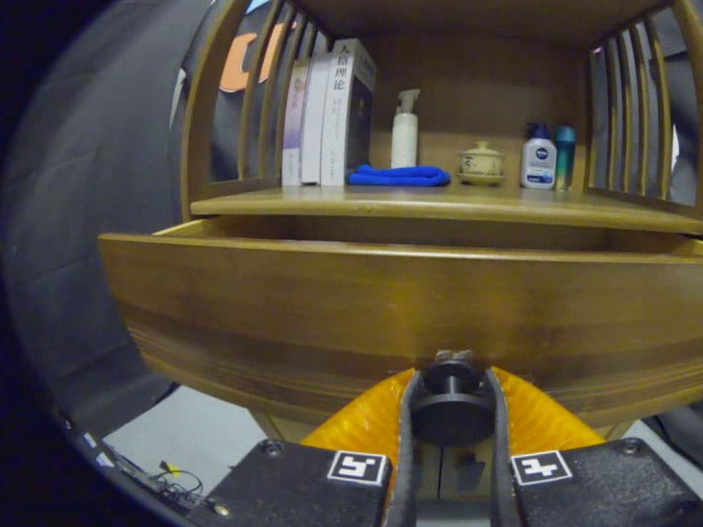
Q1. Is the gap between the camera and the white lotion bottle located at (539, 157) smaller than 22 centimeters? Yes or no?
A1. No.

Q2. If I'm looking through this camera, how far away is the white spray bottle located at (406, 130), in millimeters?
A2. 481

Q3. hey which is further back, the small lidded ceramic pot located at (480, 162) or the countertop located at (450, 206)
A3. small lidded ceramic pot

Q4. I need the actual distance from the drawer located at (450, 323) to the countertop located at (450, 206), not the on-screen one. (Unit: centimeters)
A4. 12.3

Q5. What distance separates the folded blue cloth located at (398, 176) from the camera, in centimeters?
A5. 41.9

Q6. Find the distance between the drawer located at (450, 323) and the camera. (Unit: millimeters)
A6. 131

